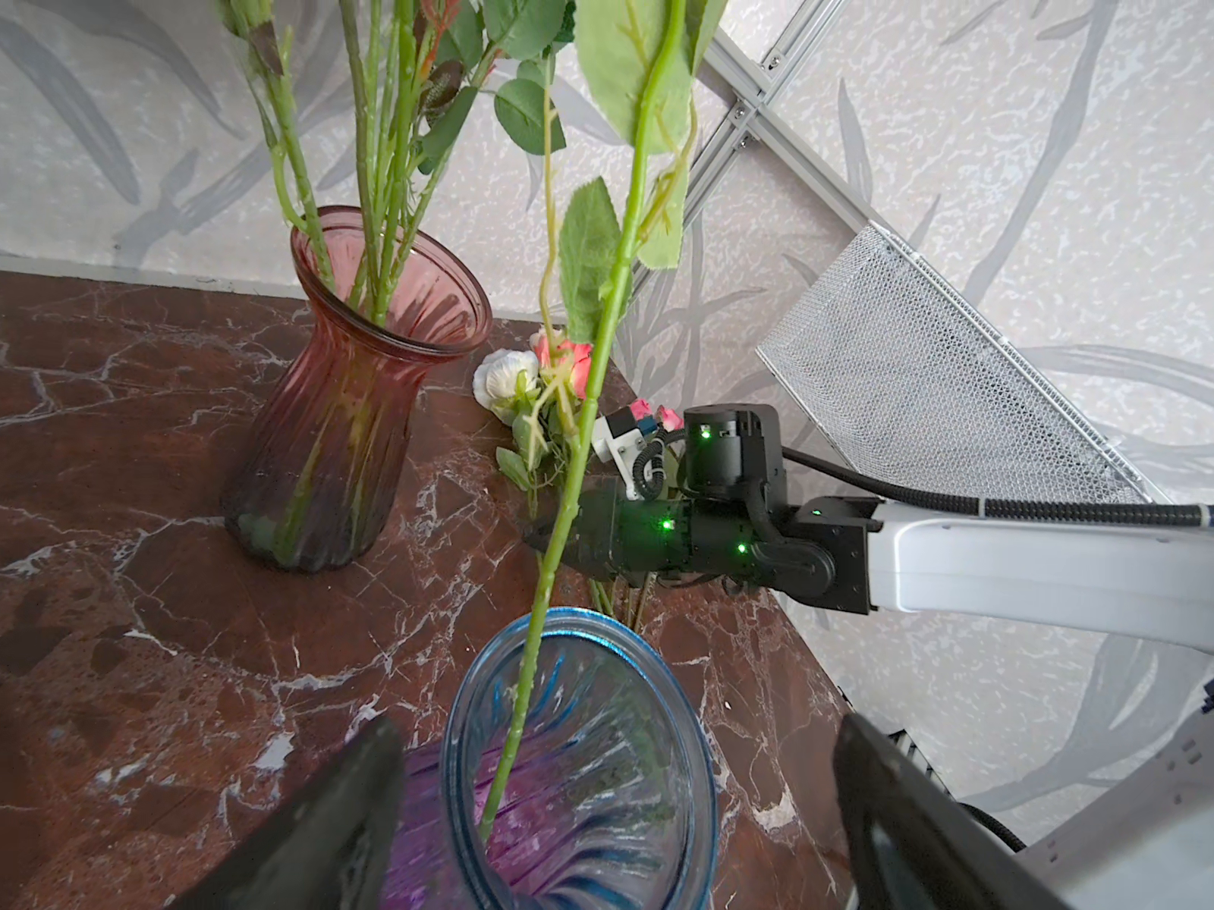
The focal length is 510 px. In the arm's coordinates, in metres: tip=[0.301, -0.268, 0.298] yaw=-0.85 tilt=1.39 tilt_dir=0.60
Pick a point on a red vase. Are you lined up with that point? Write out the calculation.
Red vase: at (313, 481)
Spot straight below the gripper: (461, 848)
Gap right in the image ≈ -0.092 m
Gap up in the image ≈ 0.190 m
Image right, in the arm's axes = (cos(yaw), sin(yaw)) = (cos(-0.85), sin(-0.85)) = (0.660, -0.751)
Image up, in the arm's axes = (-sin(yaw), cos(yaw)) = (0.751, 0.660)
Move = gap right * image right + gap up * image up = -0.092 * (0.660, -0.751) + 0.190 * (0.751, 0.660) = (0.082, 0.194) m
Goal = tip + move = (0.301, -0.268) + (0.082, 0.194) = (0.383, -0.074) m
Length of the move = sqrt(0.082^2 + 0.194^2) = 0.211 m
Lined up (within 0.02 m)? 0.211 >= 0.02, so no
